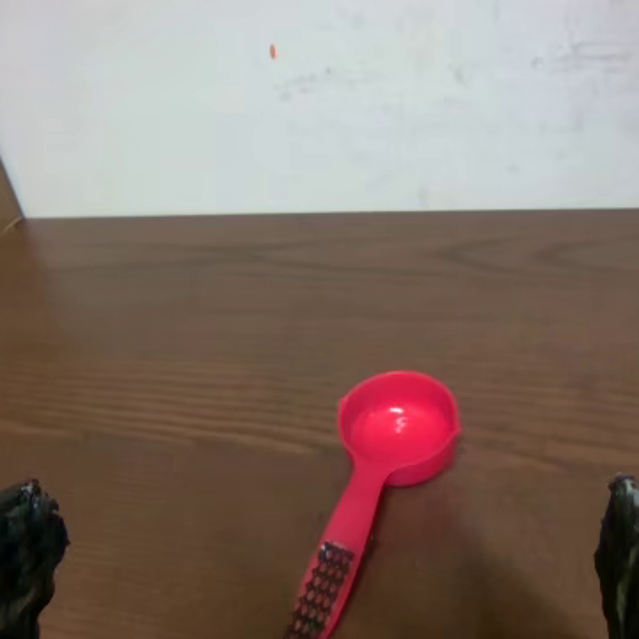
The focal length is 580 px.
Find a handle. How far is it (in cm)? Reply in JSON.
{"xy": [327, 579], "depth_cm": 24.7}
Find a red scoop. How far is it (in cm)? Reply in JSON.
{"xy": [398, 425], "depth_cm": 32.6}
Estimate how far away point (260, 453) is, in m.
0.333
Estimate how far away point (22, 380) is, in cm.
41.8
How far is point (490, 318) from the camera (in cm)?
42.7
